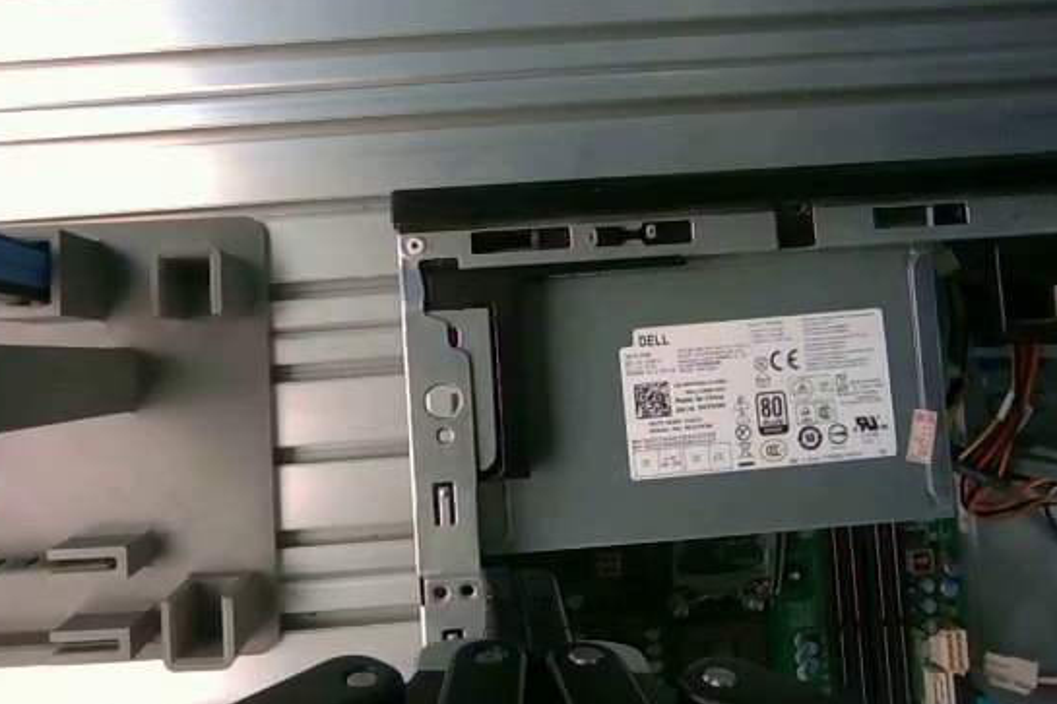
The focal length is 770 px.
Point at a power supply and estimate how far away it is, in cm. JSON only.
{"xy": [726, 400], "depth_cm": 21.7}
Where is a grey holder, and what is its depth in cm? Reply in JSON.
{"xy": [220, 416], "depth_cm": 36.6}
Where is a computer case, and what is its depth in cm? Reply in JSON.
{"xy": [439, 416], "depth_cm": 20.2}
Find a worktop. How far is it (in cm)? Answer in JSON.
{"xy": [431, 28], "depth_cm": 38.0}
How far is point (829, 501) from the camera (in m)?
0.217
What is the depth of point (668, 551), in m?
0.345
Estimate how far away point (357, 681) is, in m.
0.102
